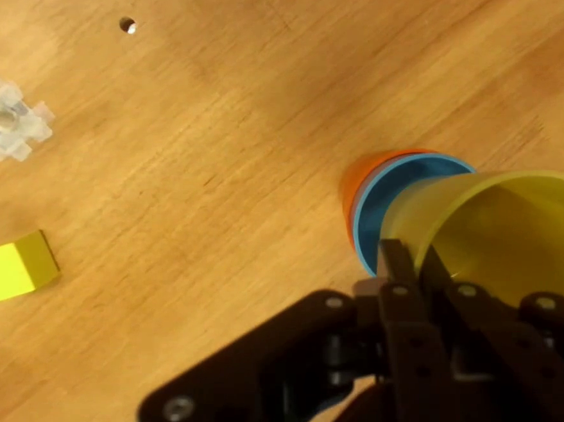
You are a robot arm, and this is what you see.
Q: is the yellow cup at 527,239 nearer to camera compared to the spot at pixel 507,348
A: no
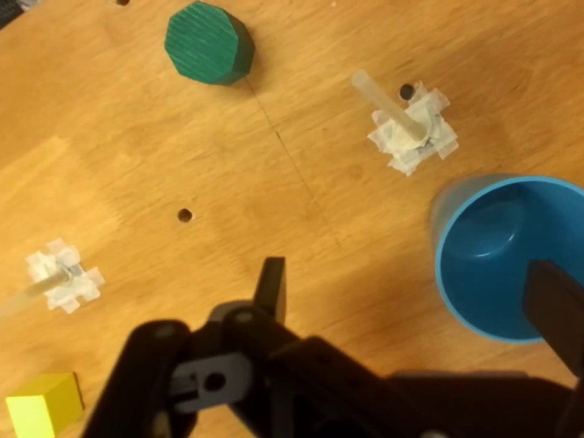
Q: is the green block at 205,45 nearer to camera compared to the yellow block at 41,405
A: yes
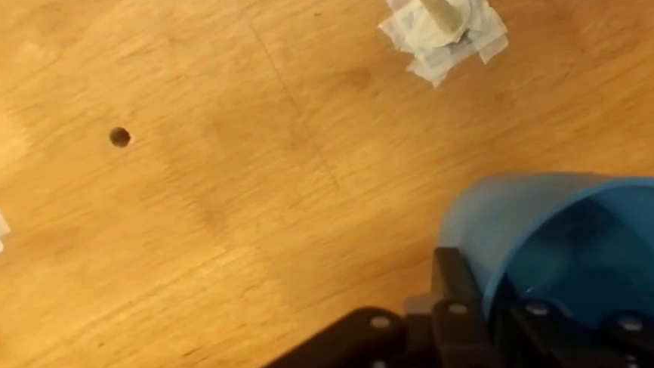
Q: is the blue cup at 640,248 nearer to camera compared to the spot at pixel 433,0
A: yes
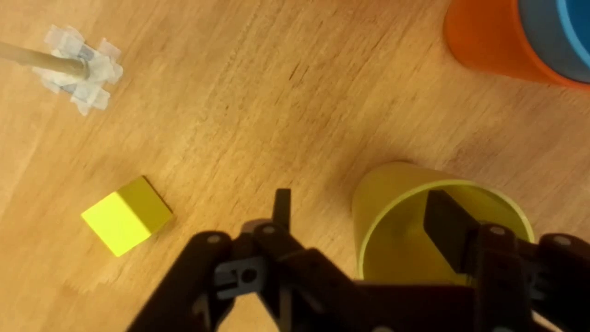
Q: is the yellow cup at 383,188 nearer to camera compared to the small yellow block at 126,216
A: yes
